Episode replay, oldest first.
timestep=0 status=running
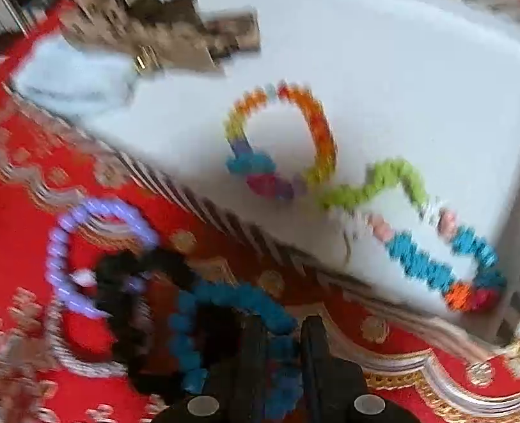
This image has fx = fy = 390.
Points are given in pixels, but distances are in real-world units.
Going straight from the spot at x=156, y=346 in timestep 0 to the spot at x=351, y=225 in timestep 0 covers 102 millimetres.
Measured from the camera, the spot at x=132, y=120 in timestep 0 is 232 millimetres away.
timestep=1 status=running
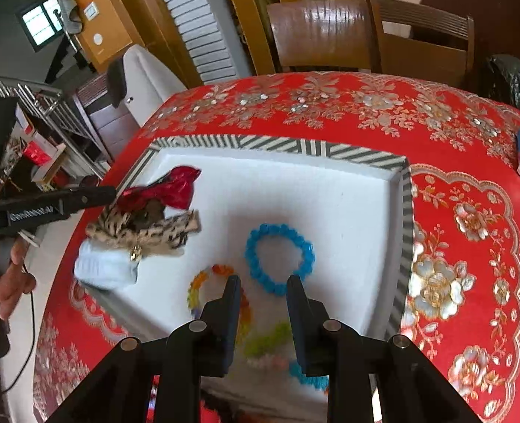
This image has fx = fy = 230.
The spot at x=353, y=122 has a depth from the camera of 272 millimetres.
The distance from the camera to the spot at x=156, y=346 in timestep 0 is 164 millimetres.
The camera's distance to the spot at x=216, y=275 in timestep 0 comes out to 177 millimetres.
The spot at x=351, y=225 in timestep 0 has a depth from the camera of 170 millimetres.
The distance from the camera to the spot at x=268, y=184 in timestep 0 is 182 millimetres.
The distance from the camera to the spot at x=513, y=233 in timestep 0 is 154 millimetres.
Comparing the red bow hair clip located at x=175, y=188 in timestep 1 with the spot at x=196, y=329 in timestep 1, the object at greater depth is the red bow hair clip located at x=175, y=188 in timestep 1.
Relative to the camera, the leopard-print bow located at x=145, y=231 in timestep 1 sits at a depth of 217 millimetres.
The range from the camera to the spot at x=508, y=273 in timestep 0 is 140 millimetres.
